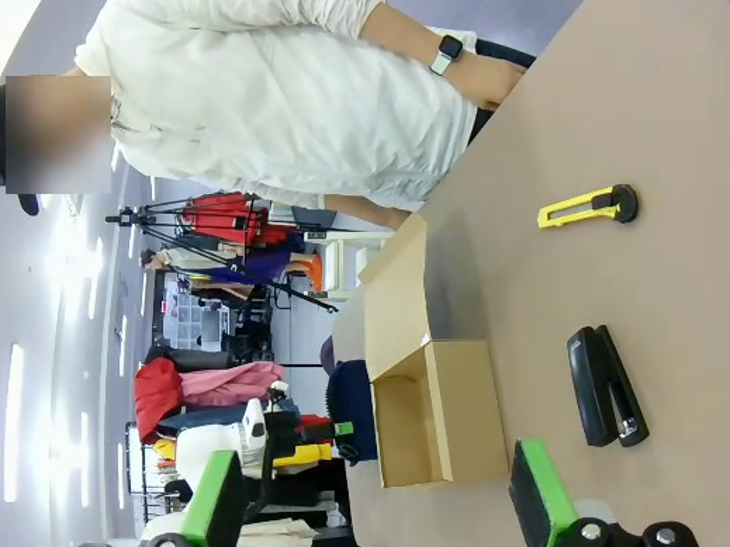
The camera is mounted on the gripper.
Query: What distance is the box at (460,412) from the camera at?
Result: Roughly 0.604 m
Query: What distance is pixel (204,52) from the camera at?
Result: Roughly 0.671 m
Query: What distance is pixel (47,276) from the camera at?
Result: Roughly 4.077 m
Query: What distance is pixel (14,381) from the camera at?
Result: Roughly 3.027 m
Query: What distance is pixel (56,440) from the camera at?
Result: Roughly 4.022 m
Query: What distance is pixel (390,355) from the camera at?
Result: Roughly 0.771 m
